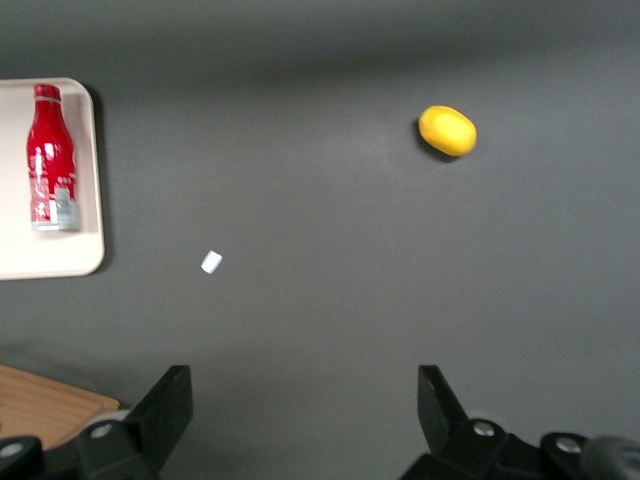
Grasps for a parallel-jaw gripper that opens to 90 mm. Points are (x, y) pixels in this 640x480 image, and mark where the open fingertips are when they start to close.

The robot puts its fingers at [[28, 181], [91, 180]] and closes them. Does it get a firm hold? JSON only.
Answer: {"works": true}

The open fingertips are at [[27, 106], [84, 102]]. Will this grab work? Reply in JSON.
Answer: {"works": false, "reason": "off_balance"}

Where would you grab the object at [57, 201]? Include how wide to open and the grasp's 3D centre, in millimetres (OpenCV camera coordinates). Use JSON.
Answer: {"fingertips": [[24, 144], [89, 137]], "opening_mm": 85, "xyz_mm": [-354, -133, 506]}

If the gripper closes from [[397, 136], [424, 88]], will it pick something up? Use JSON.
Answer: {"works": false, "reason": "misses"}

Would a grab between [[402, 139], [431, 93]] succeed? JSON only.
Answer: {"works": false, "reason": "slips"}

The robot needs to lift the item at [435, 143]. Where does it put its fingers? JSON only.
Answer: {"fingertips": [[423, 154], [463, 109]]}

